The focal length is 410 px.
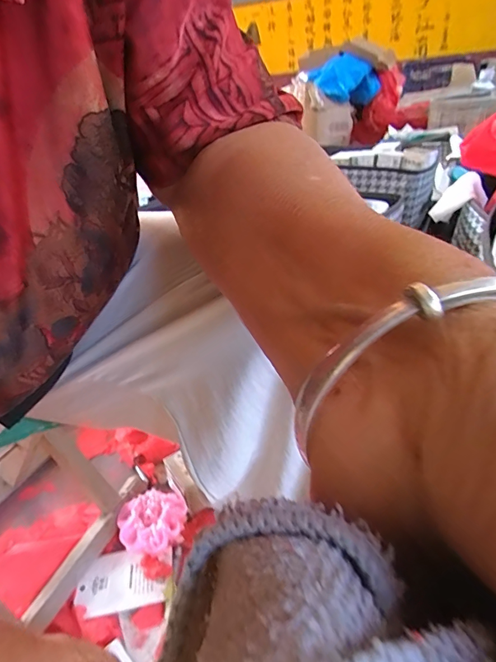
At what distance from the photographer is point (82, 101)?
15.6 cm

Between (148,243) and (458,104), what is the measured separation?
8.884ft

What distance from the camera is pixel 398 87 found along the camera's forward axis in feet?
7.944

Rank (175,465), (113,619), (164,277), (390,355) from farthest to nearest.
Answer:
(175,465)
(113,619)
(164,277)
(390,355)

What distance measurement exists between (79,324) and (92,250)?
43mm

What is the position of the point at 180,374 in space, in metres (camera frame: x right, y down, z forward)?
(-0.044, 0.028, 0.266)

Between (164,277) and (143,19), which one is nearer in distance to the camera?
(143,19)

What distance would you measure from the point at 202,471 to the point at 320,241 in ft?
0.643

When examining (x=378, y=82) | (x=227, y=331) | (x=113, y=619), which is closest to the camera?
(x=227, y=331)

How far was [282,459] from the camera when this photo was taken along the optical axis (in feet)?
0.857

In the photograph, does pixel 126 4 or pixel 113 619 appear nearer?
pixel 126 4

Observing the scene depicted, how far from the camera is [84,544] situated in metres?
0.551

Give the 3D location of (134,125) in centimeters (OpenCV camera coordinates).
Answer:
(-5.8, -10.5, 20.8)

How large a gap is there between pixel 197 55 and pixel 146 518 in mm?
547

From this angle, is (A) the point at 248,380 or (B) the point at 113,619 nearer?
(A) the point at 248,380

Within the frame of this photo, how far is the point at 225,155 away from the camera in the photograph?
190 mm

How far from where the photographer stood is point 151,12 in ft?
0.549

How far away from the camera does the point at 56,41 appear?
142 millimetres

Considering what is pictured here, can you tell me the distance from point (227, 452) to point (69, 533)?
462mm

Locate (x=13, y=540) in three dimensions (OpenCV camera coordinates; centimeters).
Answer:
(-33.9, 30.2, 58.5)

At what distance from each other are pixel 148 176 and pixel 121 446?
1.804ft

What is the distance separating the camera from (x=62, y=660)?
1.167 feet

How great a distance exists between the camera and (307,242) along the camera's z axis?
12.5 centimetres
